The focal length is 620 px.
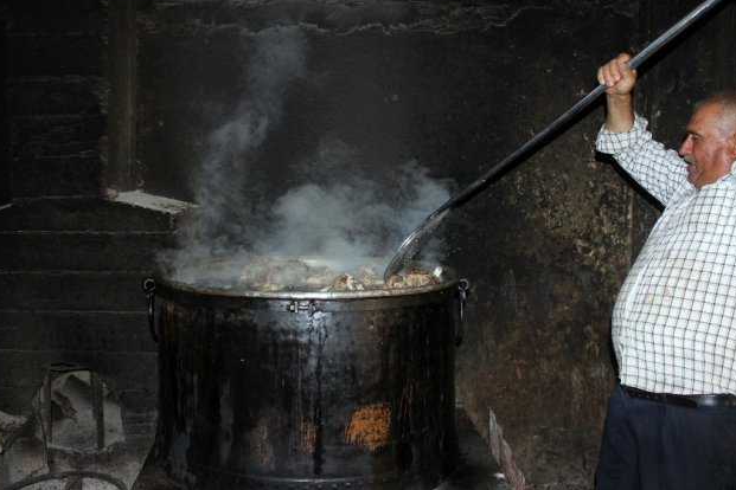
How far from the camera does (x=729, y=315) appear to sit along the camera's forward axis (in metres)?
2.40

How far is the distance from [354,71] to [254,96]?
671mm

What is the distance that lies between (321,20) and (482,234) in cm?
174

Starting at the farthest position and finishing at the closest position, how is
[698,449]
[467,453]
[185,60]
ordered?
[185,60], [467,453], [698,449]

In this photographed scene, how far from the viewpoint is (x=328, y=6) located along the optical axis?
3980 mm

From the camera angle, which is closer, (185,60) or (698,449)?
(698,449)

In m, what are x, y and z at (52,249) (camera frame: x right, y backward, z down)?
(-1.87, -3.72, 0.03)

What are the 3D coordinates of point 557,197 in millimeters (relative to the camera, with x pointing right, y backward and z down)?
(1271, -4100, -321)

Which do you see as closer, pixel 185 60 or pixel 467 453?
pixel 467 453

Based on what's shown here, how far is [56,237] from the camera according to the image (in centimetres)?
371

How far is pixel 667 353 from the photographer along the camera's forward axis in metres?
2.50

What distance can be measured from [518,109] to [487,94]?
0.23 m

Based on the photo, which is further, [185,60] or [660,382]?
[185,60]

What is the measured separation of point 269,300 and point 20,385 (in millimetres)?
2249

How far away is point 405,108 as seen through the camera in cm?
404

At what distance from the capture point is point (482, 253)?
13.5 ft

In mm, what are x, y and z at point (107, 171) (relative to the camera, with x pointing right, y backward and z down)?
(-1540, -3696, -437)

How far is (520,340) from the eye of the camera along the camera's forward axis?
13.7 feet

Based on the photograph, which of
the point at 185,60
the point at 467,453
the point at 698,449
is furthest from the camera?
the point at 185,60

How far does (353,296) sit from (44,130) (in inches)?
92.8

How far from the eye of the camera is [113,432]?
13.0 feet

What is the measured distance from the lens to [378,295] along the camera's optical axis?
2515 mm

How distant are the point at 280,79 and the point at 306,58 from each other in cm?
22
